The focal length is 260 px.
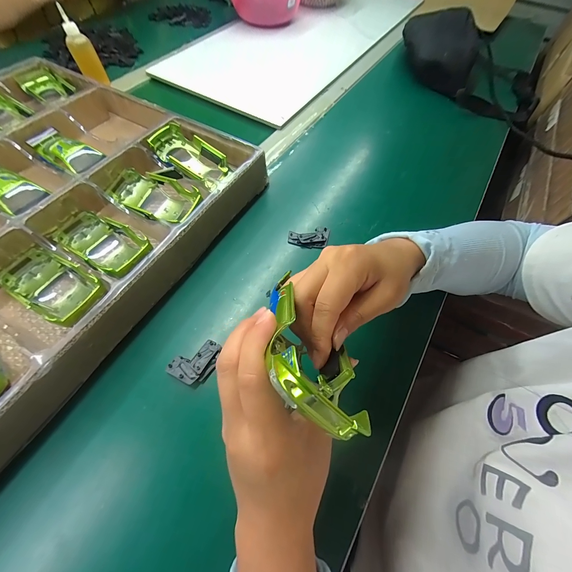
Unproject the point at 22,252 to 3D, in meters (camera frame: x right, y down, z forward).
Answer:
(-0.284, -0.036, 0.284)

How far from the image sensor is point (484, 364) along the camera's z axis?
30.4cm

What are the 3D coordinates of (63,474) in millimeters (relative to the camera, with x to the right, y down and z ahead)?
(-189, 160, 225)

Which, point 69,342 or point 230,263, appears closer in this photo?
point 69,342

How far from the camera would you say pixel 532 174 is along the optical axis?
51.1cm

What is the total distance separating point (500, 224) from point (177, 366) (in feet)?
1.24

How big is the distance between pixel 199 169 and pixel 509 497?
0.47 m

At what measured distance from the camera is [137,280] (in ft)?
0.83

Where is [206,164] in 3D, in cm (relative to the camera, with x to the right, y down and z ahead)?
(-11.6, -17.8, 38.6)

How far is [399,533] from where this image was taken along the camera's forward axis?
0.897 feet

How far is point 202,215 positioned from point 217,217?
25 mm

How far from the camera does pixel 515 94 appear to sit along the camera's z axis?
561 mm

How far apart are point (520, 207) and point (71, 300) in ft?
2.41

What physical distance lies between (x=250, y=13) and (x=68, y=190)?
59.7 cm

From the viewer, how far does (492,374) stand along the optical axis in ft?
0.95

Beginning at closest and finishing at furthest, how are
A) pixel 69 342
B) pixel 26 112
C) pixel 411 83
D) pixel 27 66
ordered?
pixel 69 342
pixel 26 112
pixel 27 66
pixel 411 83

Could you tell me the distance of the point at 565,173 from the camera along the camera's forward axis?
1.390ft

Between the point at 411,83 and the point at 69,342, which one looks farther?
the point at 411,83

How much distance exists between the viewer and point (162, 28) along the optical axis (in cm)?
64.3

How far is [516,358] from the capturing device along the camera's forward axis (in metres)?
0.27

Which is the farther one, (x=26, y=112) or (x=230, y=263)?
(x=26, y=112)

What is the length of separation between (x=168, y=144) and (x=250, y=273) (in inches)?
8.96

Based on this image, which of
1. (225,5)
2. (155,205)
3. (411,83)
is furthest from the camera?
(225,5)
